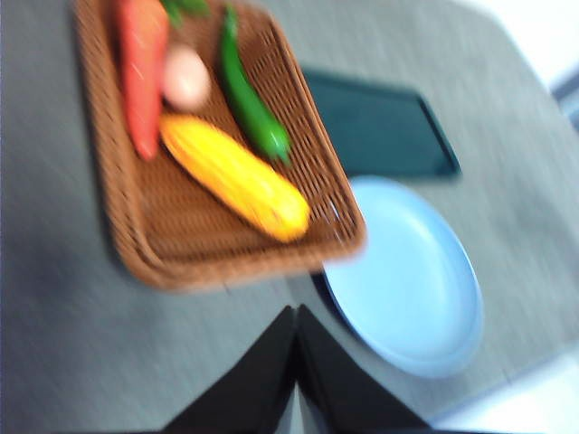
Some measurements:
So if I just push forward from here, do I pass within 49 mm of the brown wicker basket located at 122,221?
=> Nope.
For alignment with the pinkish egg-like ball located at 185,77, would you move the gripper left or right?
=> Left.
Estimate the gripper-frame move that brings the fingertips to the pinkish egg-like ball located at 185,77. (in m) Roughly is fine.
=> Left by 0.10 m, then up by 0.06 m, then forward by 0.27 m.
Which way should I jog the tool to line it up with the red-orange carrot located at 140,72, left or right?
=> Left.
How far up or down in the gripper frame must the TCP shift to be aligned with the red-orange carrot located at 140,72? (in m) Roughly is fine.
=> Up by 0.06 m.
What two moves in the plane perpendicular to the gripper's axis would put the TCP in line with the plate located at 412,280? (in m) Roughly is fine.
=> Right by 0.12 m, then down by 0.15 m.
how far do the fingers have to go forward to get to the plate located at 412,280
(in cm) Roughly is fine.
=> 29 cm.
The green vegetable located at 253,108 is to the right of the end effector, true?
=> Nope.
